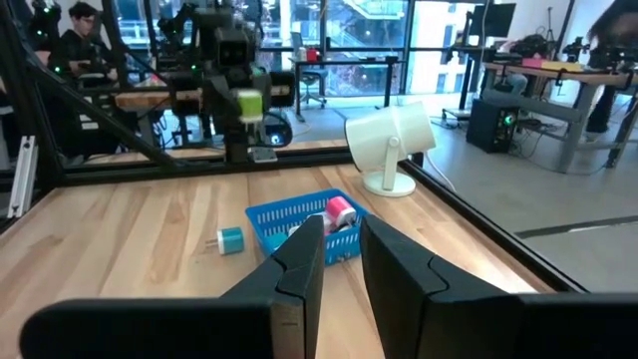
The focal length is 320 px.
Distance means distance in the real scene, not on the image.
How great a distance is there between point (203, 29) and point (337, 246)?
1.243ft

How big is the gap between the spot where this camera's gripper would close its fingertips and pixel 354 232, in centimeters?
31.8

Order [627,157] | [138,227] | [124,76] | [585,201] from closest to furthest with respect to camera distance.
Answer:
[138,227] → [124,76] → [585,201] → [627,157]

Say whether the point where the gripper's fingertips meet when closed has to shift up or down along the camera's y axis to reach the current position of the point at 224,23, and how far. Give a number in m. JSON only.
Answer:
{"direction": "up", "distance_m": 0.251}

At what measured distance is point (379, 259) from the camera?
84 millimetres

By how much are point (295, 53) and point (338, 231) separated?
400.0 centimetres

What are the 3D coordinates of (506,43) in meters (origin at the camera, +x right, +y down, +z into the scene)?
(2.048, -1.431, 3.465)

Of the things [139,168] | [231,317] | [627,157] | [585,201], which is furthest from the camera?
[627,157]

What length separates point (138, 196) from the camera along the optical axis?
0.601 metres

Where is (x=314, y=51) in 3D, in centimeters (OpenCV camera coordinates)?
(-3.1, -155.4, 403.6)

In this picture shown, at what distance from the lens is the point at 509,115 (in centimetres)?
304.9

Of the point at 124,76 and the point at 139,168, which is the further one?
the point at 124,76

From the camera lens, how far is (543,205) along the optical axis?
7.416 ft

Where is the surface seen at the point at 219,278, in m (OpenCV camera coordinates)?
(-0.122, 0.129, 0.408)

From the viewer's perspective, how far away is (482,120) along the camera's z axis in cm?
321.4

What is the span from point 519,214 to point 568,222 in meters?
0.282

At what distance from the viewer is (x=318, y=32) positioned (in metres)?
4.078

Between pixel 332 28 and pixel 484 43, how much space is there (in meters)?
1.781

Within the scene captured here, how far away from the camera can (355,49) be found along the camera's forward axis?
421.9 centimetres

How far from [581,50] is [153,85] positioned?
3.678 meters

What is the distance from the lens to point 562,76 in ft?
8.646

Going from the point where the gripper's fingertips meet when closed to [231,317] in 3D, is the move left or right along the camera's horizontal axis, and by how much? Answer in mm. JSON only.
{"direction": "left", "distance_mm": 20}

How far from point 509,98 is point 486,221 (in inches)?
129.66

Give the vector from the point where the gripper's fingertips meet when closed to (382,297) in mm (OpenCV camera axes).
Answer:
(6, 13, -26)

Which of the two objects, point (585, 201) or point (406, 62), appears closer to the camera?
point (585, 201)

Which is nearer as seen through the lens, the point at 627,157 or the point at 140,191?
the point at 140,191

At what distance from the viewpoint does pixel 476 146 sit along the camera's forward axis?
3.346 meters
